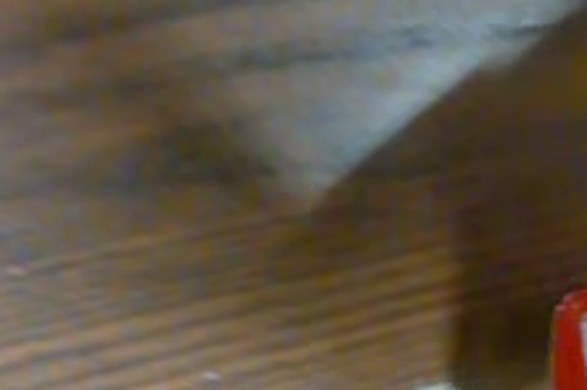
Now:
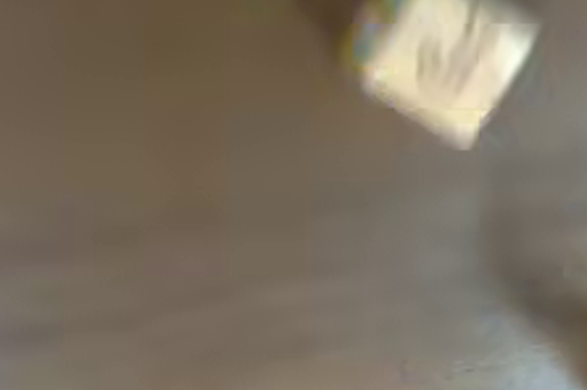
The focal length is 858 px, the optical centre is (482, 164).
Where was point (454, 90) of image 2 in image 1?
out of view
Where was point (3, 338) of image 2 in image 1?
out of view
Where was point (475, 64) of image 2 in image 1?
out of view
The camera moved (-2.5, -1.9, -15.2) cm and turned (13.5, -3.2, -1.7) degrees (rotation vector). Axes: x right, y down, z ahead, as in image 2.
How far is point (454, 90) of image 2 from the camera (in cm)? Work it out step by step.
Match in image 1: out of view, so can't triangulate
Depth: about 17.2 cm
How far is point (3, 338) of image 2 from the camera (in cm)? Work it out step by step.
Match in image 1: out of view, so can't triangulate
Depth: about 18.8 cm
